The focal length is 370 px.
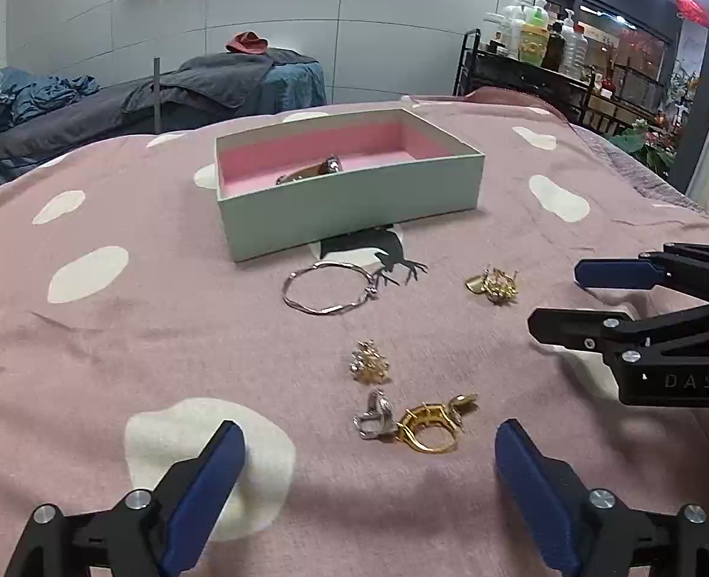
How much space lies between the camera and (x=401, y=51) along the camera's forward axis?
48.26 inches

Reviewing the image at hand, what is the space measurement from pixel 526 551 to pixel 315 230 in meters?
0.23

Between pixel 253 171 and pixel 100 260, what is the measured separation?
180 mm

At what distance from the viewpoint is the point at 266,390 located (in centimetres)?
15.5

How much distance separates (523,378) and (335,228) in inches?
6.36

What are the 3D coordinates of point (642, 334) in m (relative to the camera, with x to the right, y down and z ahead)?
(0.114, 0.015, 0.112)

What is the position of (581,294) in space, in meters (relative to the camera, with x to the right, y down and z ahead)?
(0.144, 0.001, 0.202)

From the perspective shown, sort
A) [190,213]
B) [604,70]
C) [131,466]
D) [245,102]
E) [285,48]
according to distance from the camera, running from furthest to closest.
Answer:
[604,70] > [285,48] > [245,102] > [190,213] > [131,466]

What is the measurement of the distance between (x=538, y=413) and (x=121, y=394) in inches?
7.57

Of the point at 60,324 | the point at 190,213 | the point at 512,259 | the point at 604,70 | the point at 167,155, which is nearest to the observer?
the point at 60,324

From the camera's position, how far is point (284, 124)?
33.5cm

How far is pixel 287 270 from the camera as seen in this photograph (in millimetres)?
234

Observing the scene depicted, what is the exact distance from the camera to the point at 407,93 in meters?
1.34

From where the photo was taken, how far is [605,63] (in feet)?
10.24

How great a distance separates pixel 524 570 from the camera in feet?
0.29

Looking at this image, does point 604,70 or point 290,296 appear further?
point 604,70

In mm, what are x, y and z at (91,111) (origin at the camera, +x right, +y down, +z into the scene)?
(-814, -569, 824)

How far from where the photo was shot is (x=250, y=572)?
90 millimetres

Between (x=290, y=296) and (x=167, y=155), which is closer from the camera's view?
(x=290, y=296)

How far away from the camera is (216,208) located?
29.9 cm

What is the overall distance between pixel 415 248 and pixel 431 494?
6.66 inches

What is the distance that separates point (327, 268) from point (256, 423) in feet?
0.40

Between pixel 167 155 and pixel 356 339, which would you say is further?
pixel 167 155
